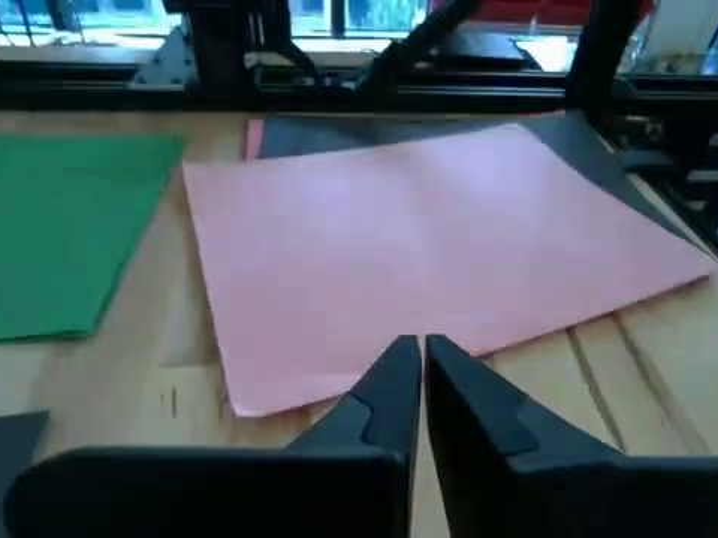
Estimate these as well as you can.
From the look of it, point [498, 129] is 44.3 centimeters from the camera.
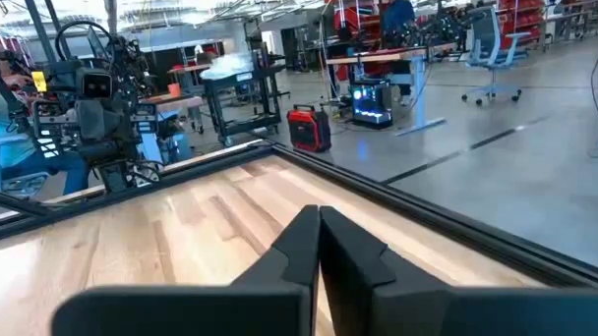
From the look of it, point [159, 39] is 368.6 centimeters from the camera.
